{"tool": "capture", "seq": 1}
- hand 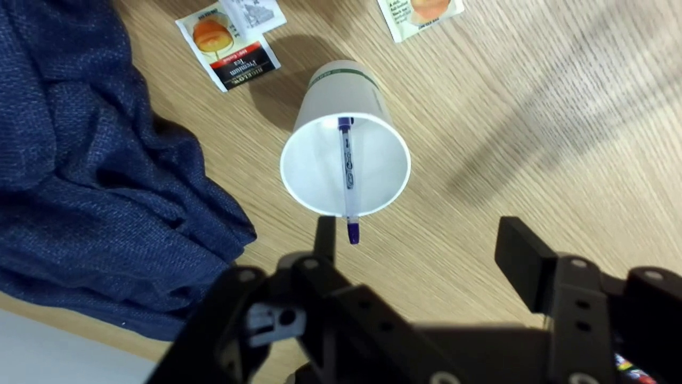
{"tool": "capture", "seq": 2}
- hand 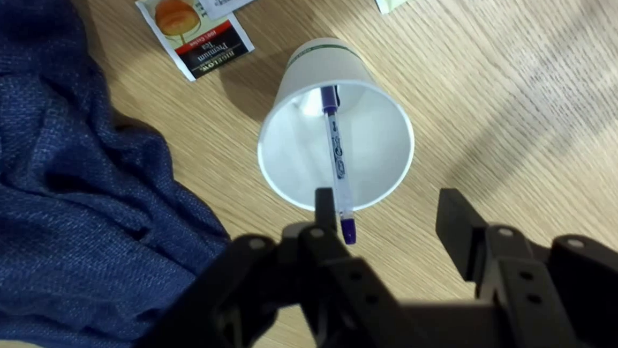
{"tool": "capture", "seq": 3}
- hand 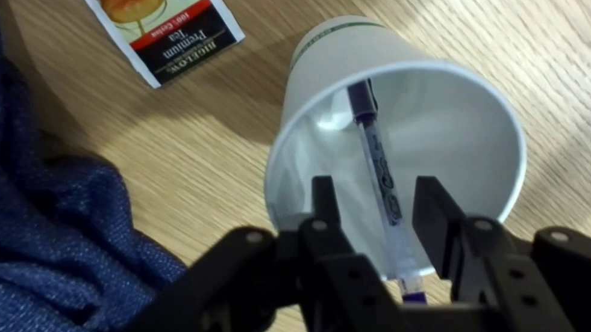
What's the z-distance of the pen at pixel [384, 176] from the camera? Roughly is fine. 17 cm.
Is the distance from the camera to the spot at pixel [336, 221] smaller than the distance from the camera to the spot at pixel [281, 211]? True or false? True.
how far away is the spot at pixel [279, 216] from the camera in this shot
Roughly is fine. 16 cm.
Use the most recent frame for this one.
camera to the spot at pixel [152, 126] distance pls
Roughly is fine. 25 cm.
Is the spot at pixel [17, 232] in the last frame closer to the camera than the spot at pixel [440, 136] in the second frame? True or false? True.
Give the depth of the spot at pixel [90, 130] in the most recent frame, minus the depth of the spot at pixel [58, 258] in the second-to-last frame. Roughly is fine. -4 cm.
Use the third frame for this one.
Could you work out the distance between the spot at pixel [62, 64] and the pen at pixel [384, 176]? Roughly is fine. 17 cm.
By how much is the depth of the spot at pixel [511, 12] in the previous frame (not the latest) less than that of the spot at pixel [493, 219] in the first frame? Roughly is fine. 17 cm.
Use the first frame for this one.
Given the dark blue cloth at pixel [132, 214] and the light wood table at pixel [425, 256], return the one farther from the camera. The light wood table.
